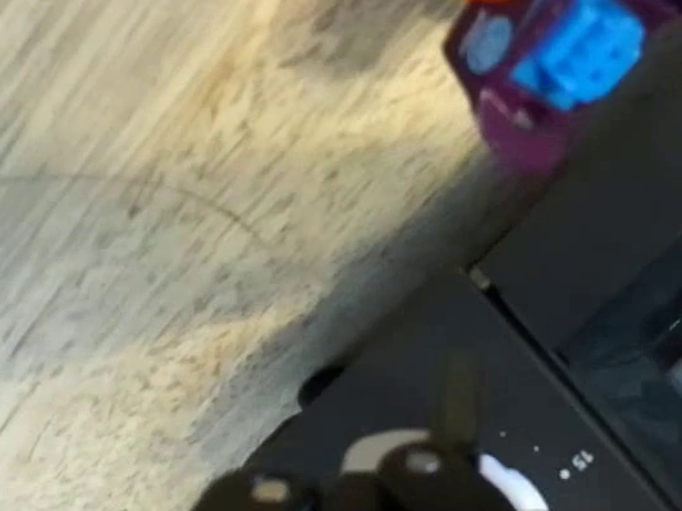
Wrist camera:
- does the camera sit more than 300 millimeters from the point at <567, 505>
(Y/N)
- N
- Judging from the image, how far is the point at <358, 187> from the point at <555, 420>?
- 65 millimeters
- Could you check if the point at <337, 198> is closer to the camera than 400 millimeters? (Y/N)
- Y
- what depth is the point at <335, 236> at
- 211 millimeters
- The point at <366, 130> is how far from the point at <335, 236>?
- 31 millimeters
